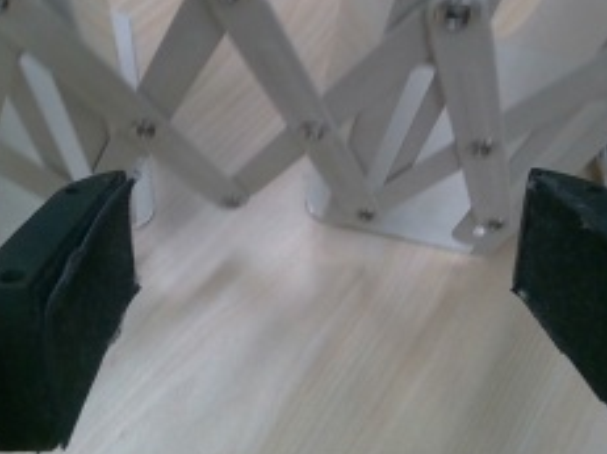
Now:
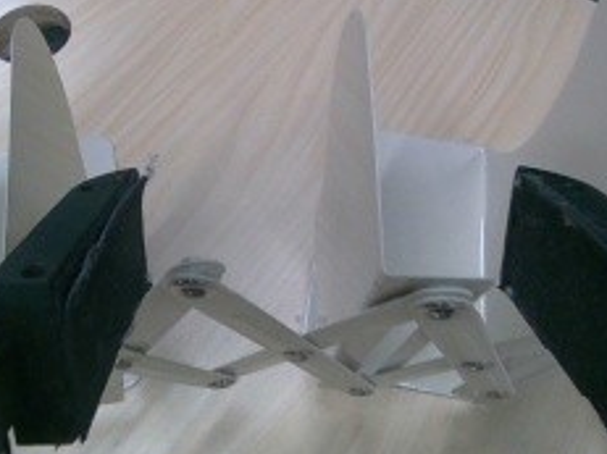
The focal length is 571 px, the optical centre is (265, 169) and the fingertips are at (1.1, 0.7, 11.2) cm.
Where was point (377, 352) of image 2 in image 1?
[388, 141]
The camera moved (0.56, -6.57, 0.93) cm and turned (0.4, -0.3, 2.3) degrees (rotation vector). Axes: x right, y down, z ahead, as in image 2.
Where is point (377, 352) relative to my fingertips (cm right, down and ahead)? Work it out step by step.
Same point in image 1: (388, 141)
Lens distortion: small
Without the rotation = (388, 141) rotated by (-0.4, 0.3, -2.3) degrees = (390, 140)
Parallax in y = 140 - 352 = -212 px
Pixels from centre = 140 - 169 = -29 px
Depth = (focal length * move down - pixels from centre * move ahead) / parallax = (571 * (-6.57) - (-29) * 0.93) / (-212) = (-3751.47 - (-26.97)) / (-212) = -3724.5 / (-212) = 17.6 cm
Right of the camera = (x - centre x) * depth / focal length = (377 - 265) * 17.6 / 571 = 3.5 cm
Down from the camera = (y - centre y) * depth / focal length = (352 - 169) * 17.6 / 571 = 5.6 cm
Offset = (right, down, depth) - fingertips = (3.5, 5.6, 17.6) - (1.1, 0.7, 11.2) = (2.4, 4.9, 6.4) cm
Between the fingers? no
